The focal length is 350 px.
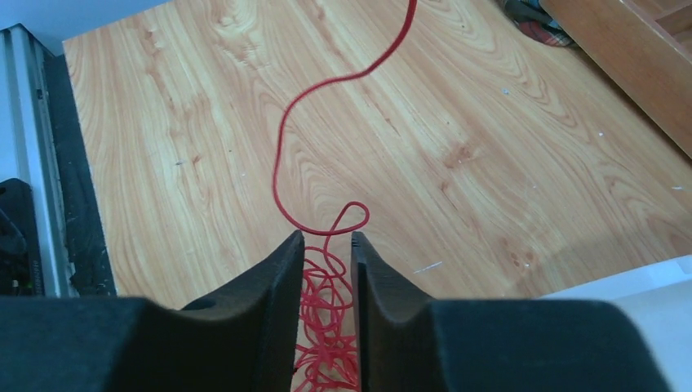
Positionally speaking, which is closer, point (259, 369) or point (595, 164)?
point (259, 369)

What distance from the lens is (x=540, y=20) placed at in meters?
0.32

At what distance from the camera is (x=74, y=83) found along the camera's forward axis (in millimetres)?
348

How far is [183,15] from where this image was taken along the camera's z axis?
14.87 inches

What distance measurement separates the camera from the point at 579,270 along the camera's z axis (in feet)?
0.80

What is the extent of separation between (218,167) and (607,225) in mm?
305

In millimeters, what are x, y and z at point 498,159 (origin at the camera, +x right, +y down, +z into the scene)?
(125, -28, 282)

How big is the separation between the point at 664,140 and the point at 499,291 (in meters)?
0.19

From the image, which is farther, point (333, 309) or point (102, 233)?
point (102, 233)

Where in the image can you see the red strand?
(278, 155)

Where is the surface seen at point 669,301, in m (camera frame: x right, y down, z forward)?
(0.214, 0.071, 0.228)

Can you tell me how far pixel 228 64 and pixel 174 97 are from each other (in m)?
0.06

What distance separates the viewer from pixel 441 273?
0.25 meters

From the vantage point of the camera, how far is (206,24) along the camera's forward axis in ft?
1.22

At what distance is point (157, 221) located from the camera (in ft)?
0.92

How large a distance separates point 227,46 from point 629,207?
380mm

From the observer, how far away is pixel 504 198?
0.27 meters

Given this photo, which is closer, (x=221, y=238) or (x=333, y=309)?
(x=333, y=309)
